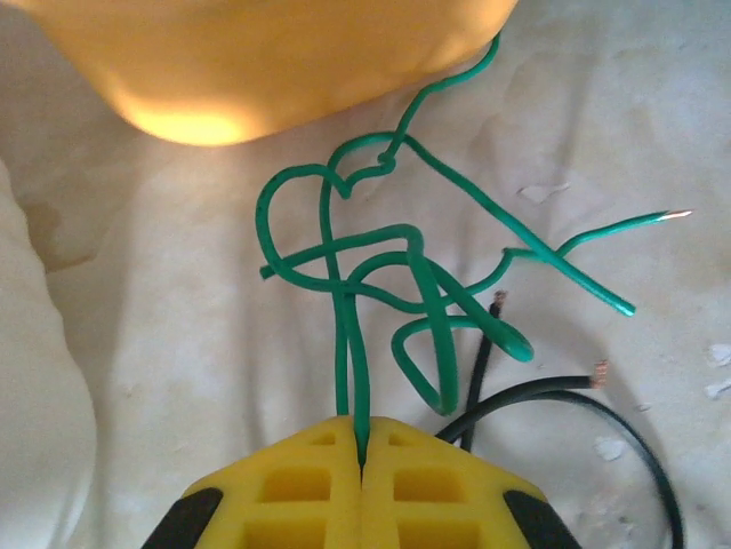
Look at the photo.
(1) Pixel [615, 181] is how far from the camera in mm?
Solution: 146 mm
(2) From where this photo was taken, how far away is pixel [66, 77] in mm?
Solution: 143 mm
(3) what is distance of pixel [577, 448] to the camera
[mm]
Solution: 122 mm
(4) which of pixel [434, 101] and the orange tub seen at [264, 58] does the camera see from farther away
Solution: pixel [434, 101]
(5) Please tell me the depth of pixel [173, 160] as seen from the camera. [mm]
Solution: 137 mm
